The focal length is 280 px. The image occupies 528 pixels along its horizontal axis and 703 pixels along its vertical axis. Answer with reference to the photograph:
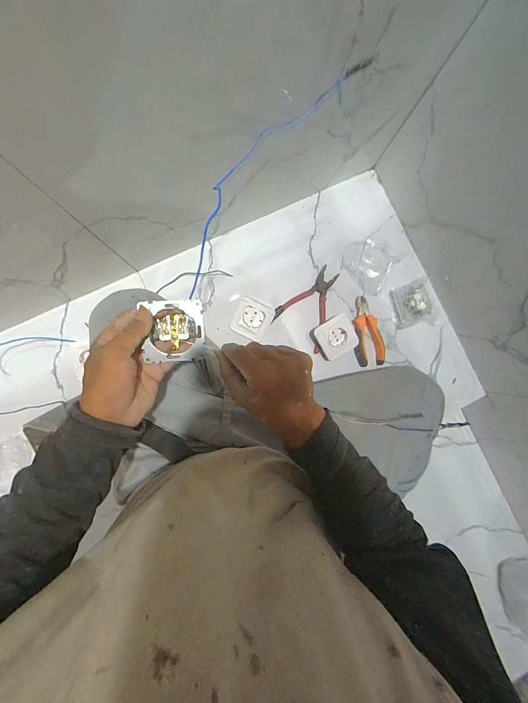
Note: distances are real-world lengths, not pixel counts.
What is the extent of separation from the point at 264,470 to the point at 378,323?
0.444m

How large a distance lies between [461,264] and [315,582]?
0.654 metres

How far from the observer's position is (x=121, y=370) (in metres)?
0.274

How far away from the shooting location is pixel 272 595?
0.212m

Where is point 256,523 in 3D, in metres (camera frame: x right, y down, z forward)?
(-0.007, 0.179, 0.285)

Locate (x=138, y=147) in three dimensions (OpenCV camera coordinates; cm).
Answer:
(-24.9, -40.5, 54.5)

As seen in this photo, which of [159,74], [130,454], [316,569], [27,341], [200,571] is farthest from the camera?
[27,341]

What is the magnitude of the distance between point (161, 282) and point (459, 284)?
0.654 meters

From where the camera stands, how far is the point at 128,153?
1.786ft

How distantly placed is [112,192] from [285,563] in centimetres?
69.0

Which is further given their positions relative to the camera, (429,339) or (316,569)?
(429,339)

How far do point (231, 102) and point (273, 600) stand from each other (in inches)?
29.87

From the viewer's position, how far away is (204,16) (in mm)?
458

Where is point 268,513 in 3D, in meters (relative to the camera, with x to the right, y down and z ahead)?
(0.005, 0.178, 0.302)

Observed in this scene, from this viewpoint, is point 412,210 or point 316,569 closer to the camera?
point 316,569

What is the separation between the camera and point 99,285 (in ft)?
1.936

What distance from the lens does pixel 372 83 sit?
381mm

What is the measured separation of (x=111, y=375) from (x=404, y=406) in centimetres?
46.3

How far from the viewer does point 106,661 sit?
0.147 meters

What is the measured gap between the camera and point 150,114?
0.523 meters

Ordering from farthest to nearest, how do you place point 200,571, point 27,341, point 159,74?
point 27,341 → point 159,74 → point 200,571

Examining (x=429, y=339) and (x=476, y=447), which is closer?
(x=429, y=339)

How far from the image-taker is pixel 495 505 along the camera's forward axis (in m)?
0.759
